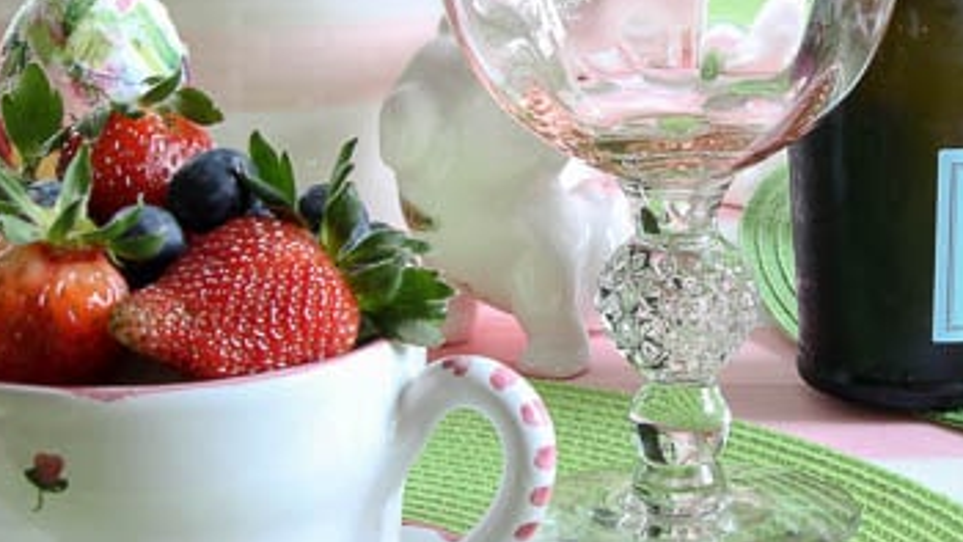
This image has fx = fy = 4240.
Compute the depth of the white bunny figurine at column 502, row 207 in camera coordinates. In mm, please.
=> 983 millimeters
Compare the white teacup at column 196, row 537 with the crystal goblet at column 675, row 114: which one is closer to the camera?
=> The white teacup
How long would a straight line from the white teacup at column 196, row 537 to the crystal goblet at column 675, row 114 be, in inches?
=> 6.9 inches
